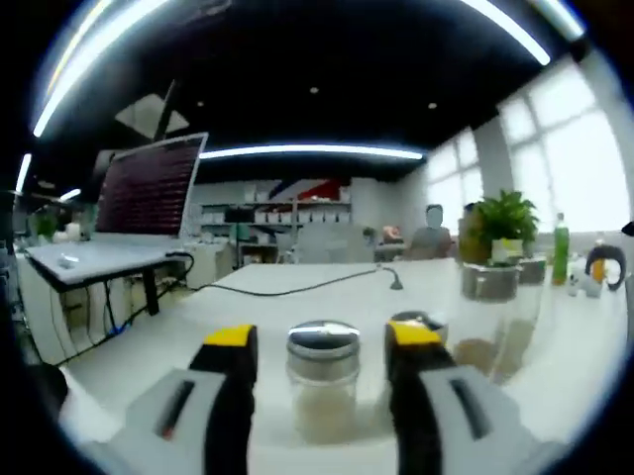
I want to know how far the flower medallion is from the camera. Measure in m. I can't tell, because I don't see any flower medallion.
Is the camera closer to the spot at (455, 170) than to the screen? Nope.
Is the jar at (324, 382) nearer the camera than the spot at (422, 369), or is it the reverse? Looks like the spot at (422, 369).
